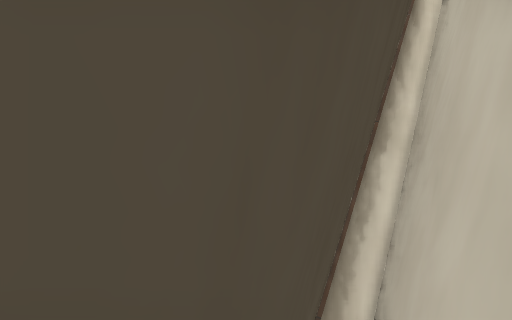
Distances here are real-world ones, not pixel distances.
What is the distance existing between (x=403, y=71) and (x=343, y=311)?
123.4 cm

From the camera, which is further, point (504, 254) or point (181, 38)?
point (504, 254)

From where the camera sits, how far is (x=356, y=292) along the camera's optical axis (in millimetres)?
1257

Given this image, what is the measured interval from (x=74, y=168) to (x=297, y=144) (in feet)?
0.62

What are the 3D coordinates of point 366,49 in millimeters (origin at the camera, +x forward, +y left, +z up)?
(513, -146, 146)

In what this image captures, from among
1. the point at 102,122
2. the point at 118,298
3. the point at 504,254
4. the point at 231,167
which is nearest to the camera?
the point at 102,122

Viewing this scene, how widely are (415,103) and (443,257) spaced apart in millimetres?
1380

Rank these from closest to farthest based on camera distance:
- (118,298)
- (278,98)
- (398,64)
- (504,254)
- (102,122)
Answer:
(102,122) < (118,298) < (278,98) < (504,254) < (398,64)

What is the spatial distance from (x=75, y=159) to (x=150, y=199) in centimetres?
3.0

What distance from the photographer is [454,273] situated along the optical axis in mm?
462

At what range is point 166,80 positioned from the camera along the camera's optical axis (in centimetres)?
8.9

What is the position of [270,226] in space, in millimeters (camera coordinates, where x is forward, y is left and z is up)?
(237, -9, -41)

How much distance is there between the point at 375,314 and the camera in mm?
1198

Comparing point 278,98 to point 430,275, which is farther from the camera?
point 430,275

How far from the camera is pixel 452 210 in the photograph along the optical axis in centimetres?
56.2

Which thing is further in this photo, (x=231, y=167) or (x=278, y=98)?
(x=278, y=98)

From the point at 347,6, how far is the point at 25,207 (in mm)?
279

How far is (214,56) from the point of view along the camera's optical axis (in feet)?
0.35

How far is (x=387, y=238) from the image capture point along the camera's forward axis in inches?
53.84

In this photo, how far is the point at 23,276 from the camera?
64 millimetres

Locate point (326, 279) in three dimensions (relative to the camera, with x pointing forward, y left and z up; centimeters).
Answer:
(126.8, -23.0, -39.0)

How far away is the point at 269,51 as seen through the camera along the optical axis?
0.15 metres

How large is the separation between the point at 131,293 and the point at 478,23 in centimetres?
89.6
